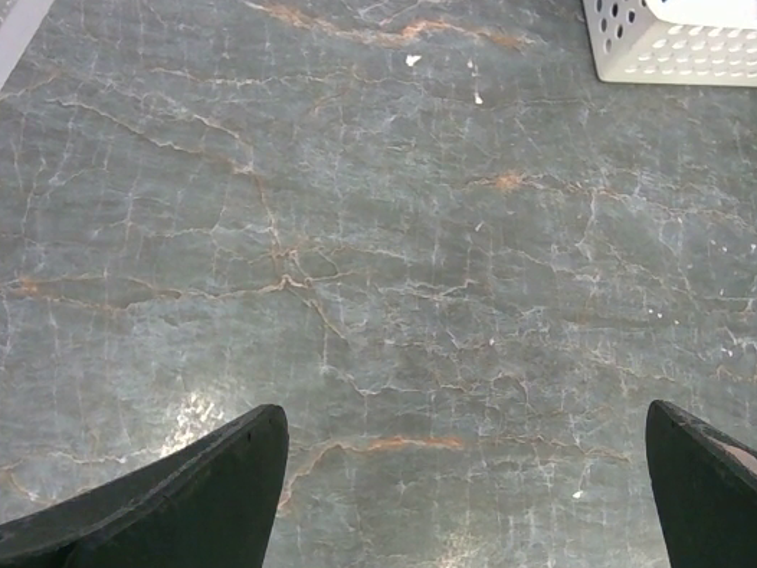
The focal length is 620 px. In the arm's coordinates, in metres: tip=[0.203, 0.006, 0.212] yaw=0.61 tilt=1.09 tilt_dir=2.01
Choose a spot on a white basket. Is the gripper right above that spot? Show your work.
White basket: pixel (654, 48)
Where the gripper would land: (355, 437)
Gap right in the picture ≈ 0.172 m
Gap up in the picture ≈ 0.237 m
Picture right, in the arm's axes = (cos(yaw), sin(yaw)) = (cos(0.61), sin(0.61)) = (0.820, 0.573)
Picture up, in the arm's axes = (-sin(yaw), cos(yaw)) = (-0.573, 0.820)
Move = gap right × picture right + gap up × picture up = 0.172 × (0.820, 0.573) + 0.237 × (-0.573, 0.820) = (0.005, 0.293) m
New position = tip + move = (0.203, 0.006) + (0.005, 0.293) = (0.208, 0.299) m
Length of the move = √(0.005² + 0.293²) = 0.293 m
Lined up (within 0.02 m)? 0.293 ≥ 0.02, so no
